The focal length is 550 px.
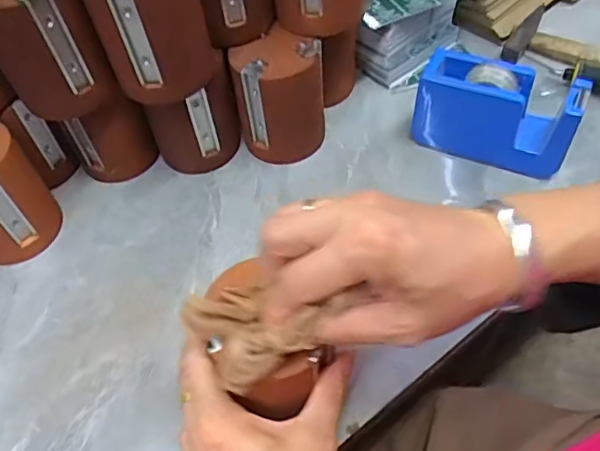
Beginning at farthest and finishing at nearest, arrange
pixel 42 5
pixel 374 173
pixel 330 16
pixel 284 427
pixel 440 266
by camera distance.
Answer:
pixel 374 173 → pixel 330 16 → pixel 42 5 → pixel 284 427 → pixel 440 266

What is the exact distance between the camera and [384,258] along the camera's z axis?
0.830 ft

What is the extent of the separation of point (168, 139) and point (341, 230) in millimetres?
286

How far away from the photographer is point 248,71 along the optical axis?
1.473 ft

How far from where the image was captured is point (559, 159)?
47.3cm

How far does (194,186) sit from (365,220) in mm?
288

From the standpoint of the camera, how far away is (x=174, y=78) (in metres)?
0.42

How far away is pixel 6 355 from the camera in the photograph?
420mm

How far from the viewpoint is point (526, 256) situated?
0.28 m

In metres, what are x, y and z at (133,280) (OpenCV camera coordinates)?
(-0.141, 0.046, 0.458)

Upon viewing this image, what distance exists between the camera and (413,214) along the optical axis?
0.27 meters

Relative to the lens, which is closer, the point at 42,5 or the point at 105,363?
the point at 42,5

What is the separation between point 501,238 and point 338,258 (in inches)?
3.23

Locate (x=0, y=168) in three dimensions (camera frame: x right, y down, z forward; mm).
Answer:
(-227, -43, 407)

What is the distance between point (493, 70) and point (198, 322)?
0.32 metres

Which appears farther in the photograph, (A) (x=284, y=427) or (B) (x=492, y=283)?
(A) (x=284, y=427)

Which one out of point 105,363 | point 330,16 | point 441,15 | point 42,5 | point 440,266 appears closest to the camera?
point 440,266

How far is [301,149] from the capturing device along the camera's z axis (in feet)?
1.73

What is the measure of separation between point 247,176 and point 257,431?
26.5 centimetres

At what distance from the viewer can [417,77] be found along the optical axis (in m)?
0.58

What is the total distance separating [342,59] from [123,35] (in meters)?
0.21

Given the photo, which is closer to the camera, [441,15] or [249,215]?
[249,215]

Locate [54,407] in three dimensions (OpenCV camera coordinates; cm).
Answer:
(-18.0, 13.4, 39.4)
